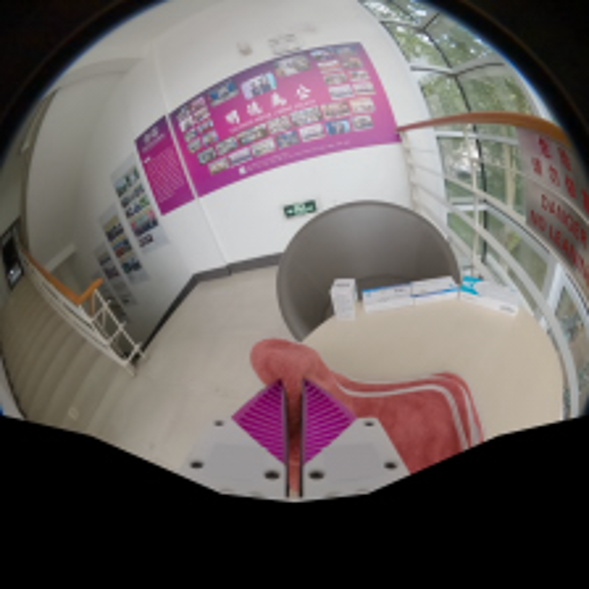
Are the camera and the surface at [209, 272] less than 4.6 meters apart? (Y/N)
Y
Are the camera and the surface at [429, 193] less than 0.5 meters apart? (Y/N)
N
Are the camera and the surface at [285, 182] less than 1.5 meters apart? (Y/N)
N
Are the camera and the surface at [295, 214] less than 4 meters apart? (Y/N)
Y
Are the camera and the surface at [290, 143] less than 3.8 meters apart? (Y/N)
Y
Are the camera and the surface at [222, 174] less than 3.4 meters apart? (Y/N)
Y
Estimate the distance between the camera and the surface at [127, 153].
2.07 meters
